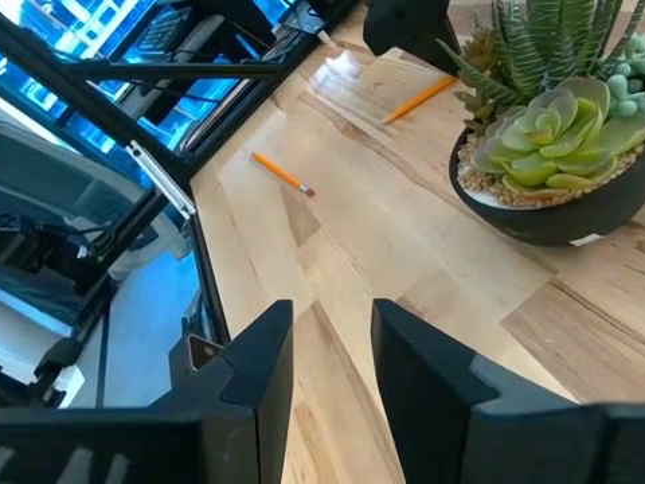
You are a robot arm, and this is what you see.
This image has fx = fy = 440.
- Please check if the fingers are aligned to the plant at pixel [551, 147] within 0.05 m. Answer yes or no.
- No.
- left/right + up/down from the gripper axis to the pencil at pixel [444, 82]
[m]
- Right by 0.127 m, up by 0.054 m.
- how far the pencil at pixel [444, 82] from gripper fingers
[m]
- Approx. 0.361 m.
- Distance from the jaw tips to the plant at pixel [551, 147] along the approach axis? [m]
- Approx. 0.103 m.
